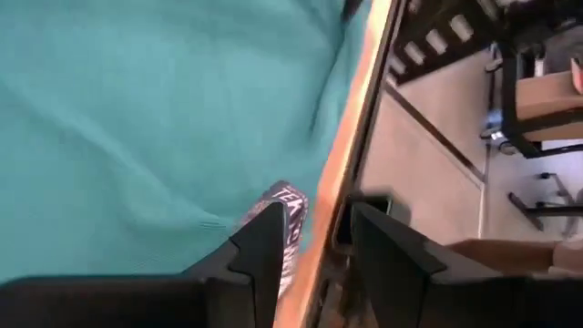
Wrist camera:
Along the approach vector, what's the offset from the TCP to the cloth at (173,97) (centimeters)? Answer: 11.7 centimeters.
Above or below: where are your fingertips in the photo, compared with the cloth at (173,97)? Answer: Below.
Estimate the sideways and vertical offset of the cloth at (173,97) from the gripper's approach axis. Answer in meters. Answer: 0.097 meters to the left; 0.031 meters up.
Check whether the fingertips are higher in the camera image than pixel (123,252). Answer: Yes.
